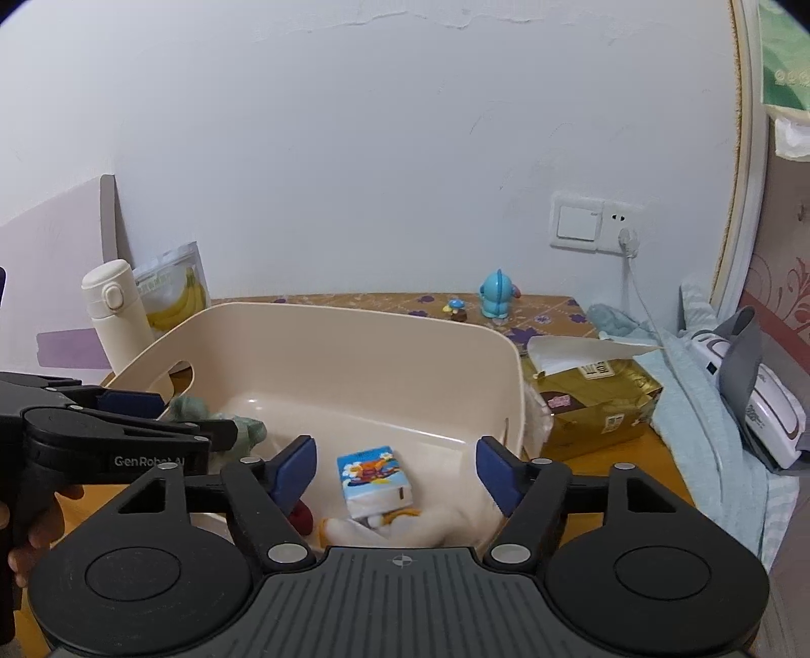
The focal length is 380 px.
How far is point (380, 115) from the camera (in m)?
0.466
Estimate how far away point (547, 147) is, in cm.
47.3
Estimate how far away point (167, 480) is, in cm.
7.6
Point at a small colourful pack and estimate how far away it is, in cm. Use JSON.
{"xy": [375, 483], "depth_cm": 27.3}
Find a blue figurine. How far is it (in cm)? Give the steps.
Position in the image: (499, 289)
Opposite edges: (481, 286), (509, 303)
Apparent size = sqrt((509 - 481)^2 + (303 - 286)^2) = 33 px
Real size: about 4.6 cm
Depth = focal length * real size / apparent size = 380 * 4.6 / 33 = 53.0 cm
